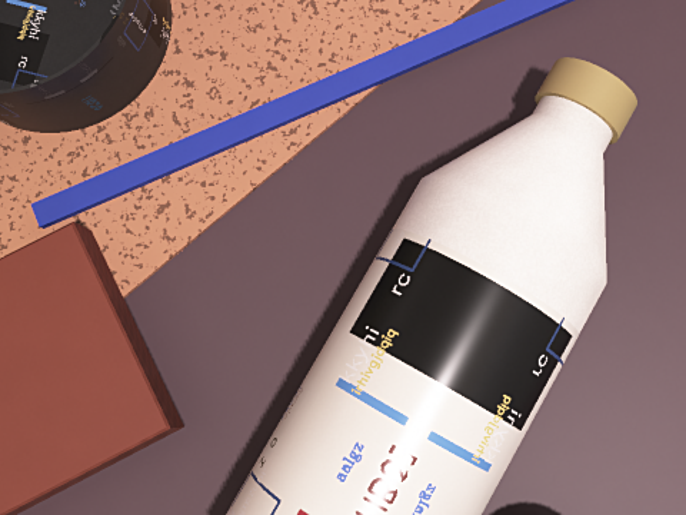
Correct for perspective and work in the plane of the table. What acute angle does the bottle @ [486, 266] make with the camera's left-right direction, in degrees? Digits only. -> 60
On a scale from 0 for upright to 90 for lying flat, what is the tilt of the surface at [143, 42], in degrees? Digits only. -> 2
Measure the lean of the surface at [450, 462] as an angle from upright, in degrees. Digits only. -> 60
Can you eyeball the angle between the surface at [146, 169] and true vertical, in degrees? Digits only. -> 90
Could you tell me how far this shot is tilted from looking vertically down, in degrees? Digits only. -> 11
